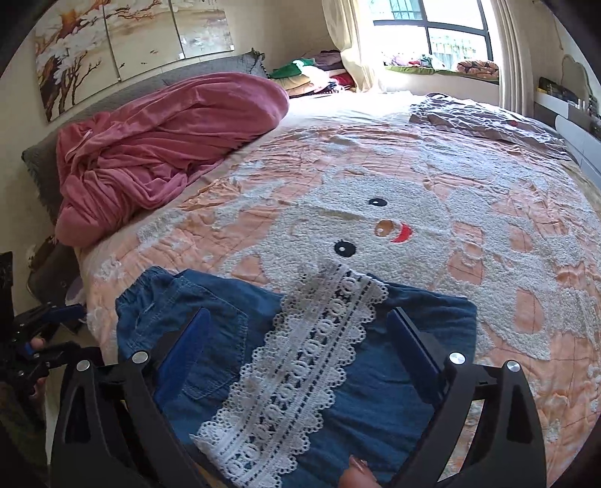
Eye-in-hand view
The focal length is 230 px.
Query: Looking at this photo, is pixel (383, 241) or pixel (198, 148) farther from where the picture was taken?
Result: pixel (198, 148)
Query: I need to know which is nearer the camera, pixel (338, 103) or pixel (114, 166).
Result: pixel (114, 166)
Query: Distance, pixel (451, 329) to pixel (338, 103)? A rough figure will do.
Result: about 135 cm
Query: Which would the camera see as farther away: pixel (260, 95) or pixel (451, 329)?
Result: pixel (260, 95)
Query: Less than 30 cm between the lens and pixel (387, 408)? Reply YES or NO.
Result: YES
